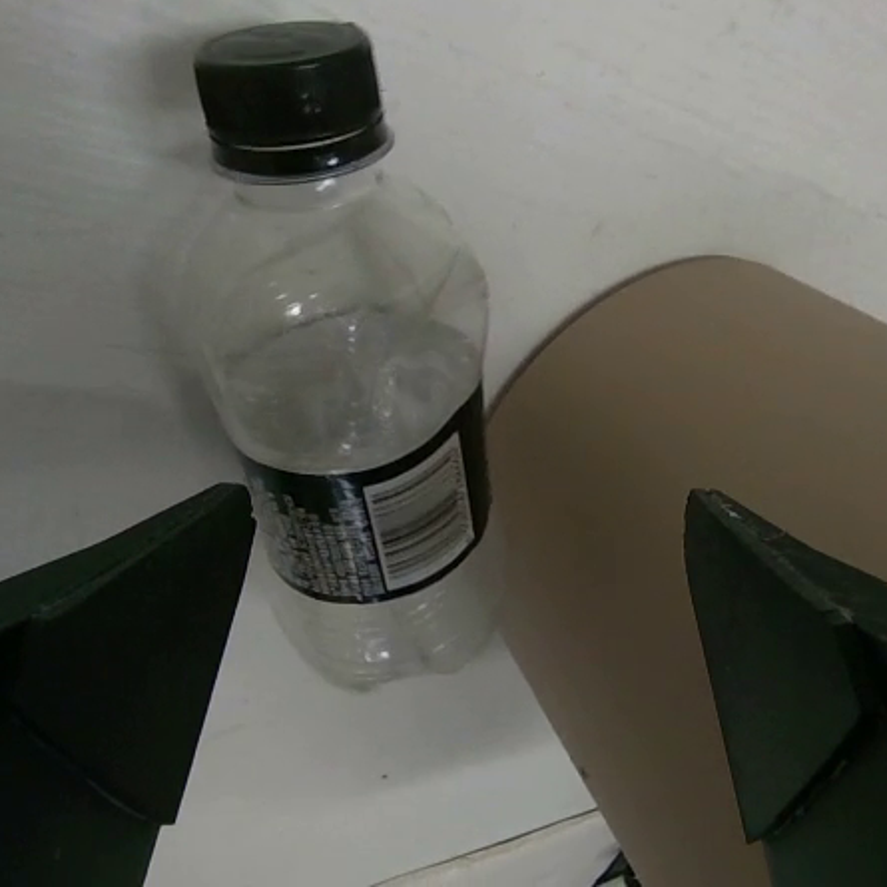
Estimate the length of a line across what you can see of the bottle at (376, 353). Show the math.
Actual size ≈ 5.7 cm
Edges: (202, 361), (483, 349)
Size in pixels = sqrt((483 - 202)^2 + (361 - 349)^2) = 281 px
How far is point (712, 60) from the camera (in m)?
0.209
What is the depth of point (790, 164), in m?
0.246
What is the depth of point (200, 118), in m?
0.154
